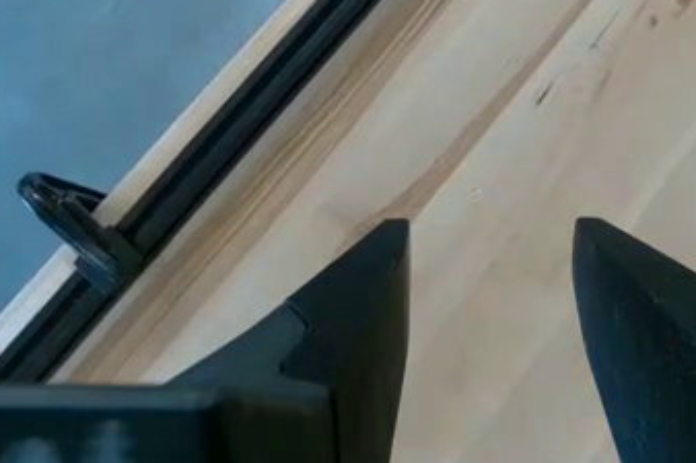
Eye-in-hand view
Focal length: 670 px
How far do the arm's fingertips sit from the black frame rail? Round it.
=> Approx. 11 inches
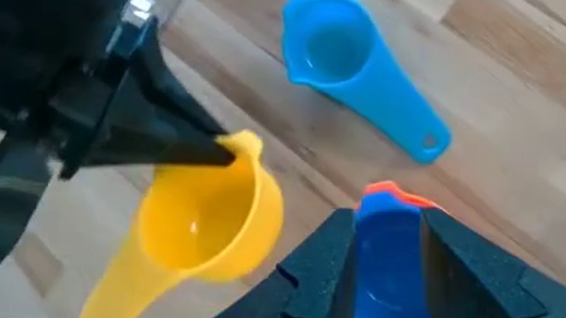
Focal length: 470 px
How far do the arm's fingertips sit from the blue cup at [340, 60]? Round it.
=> Approx. 9 inches
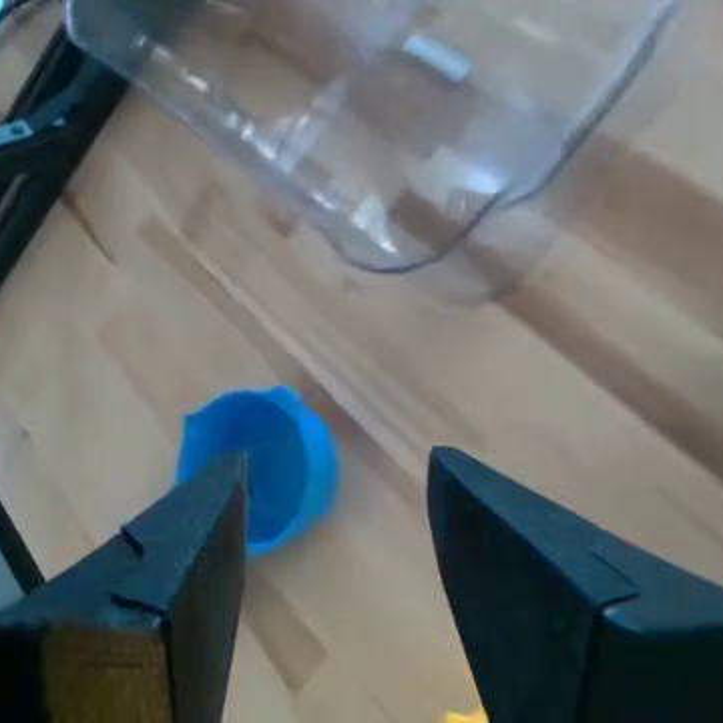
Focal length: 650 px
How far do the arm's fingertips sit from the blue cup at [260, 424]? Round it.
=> Approx. 9 inches
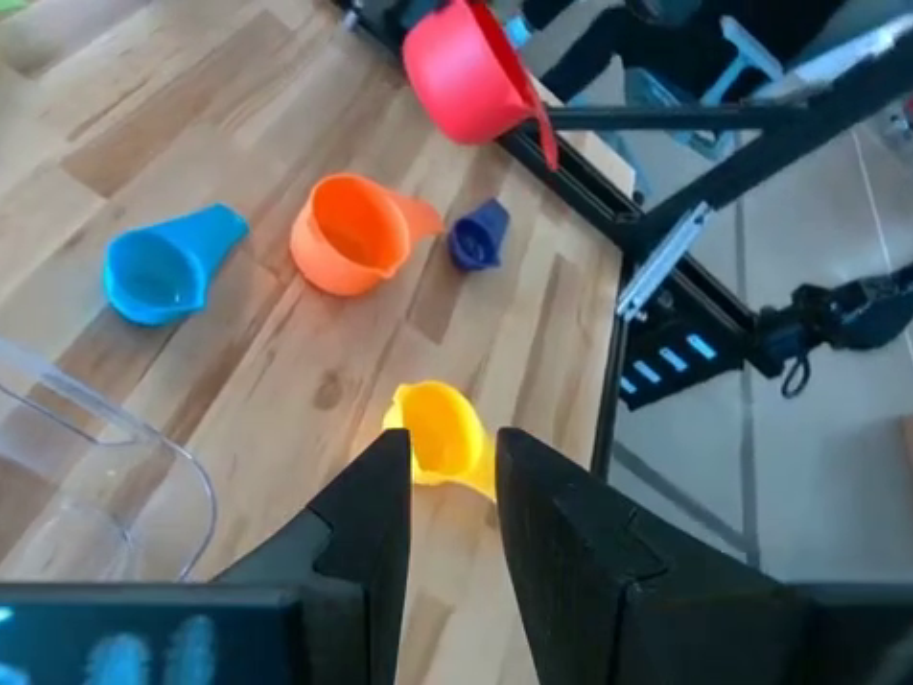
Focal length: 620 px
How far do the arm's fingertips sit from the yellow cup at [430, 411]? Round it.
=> Approx. 14 inches
